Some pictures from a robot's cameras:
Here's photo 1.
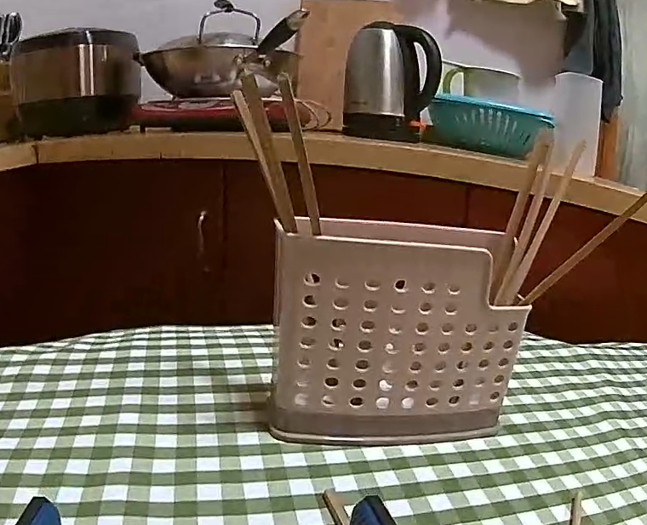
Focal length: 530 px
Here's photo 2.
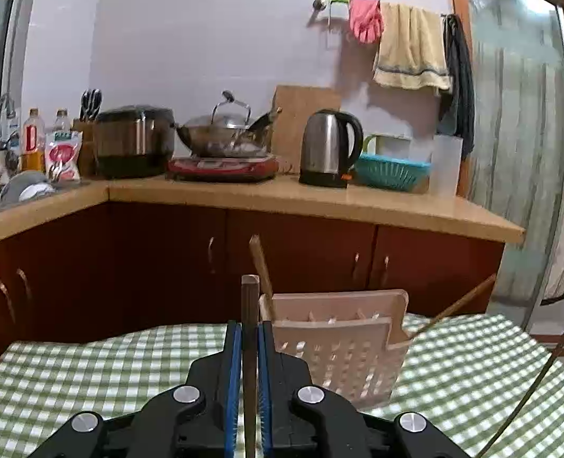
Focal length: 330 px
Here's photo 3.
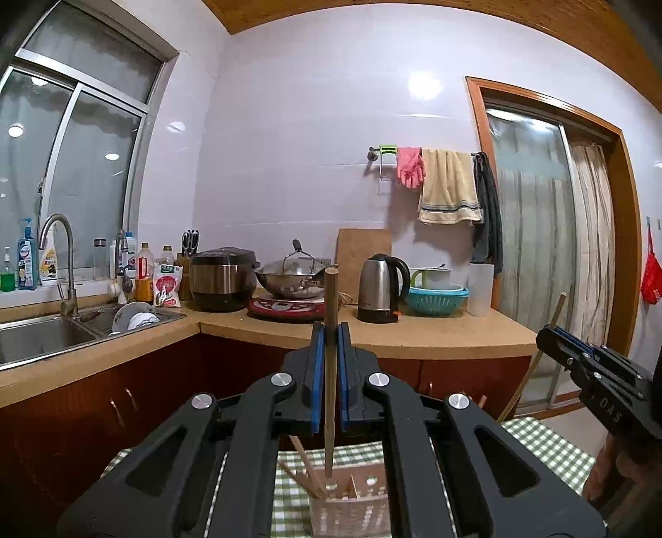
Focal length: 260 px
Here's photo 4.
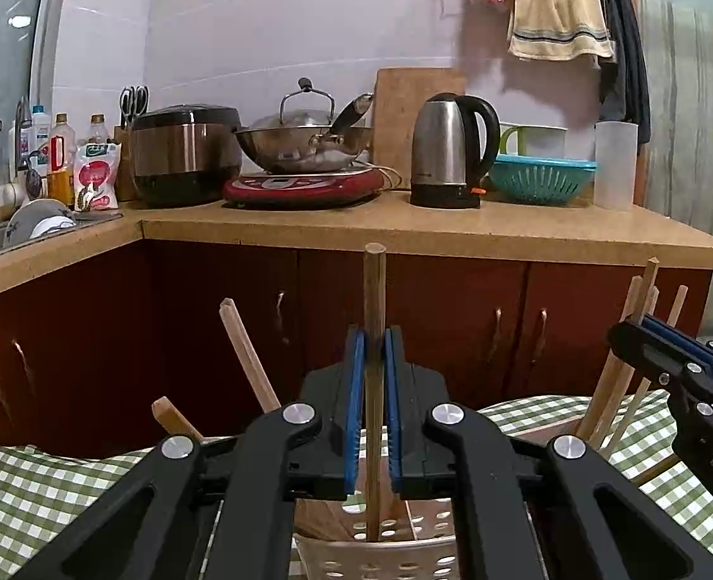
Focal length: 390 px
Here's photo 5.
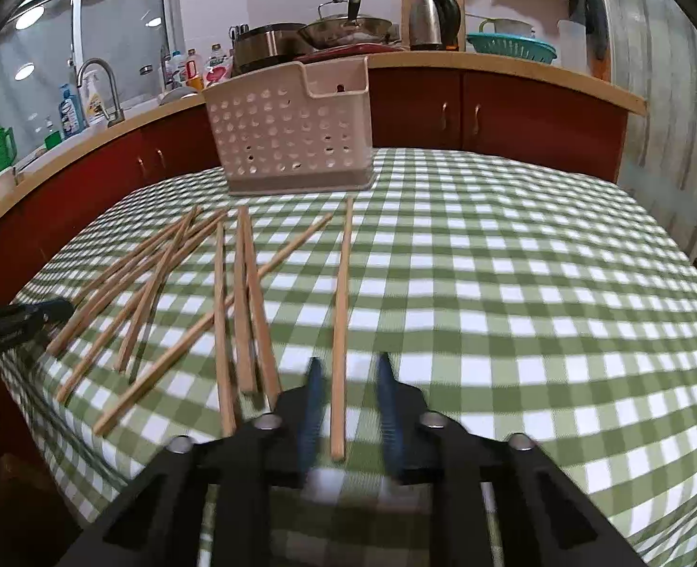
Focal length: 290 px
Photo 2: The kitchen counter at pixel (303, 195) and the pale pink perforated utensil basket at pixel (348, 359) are 20.1 inches apart.
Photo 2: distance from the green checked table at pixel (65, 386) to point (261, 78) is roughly 49.2 inches
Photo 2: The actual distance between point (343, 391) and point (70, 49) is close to 66.9 inches.
